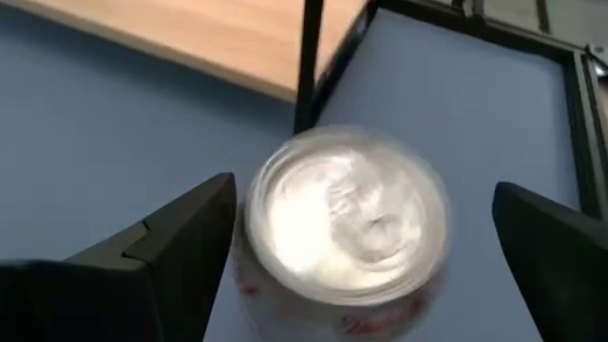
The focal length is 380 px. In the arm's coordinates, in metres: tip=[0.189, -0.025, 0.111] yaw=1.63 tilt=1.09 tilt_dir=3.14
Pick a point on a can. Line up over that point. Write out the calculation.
Can: pixel (340, 237)
Where the gripper would land: (373, 198)
Offset right in the image: about -0.010 m
Offset up in the image: about -0.013 m
Image right, in the arm's axes = (cos(yaw), sin(yaw)) = (cos(1.63), sin(1.63)) = (-0.059, 0.998)
Image up, in the arm's axes = (-sin(yaw), cos(yaw)) = (-0.998, -0.059)
Move = offset right * image right + offset up * image up = -0.010 * (-0.059, 0.998) + (-0.013) * (-0.998, -0.059) = (0.014, -0.009) m
Goal = tip + move = (0.189, -0.025) + (0.014, -0.009) = (0.203, -0.034) m
Length of the move = sqrt(0.014^2 + (-0.009)^2) = 0.017 m
Already lined up (within 0.02 m)? 0.017 < 0.02, so yes
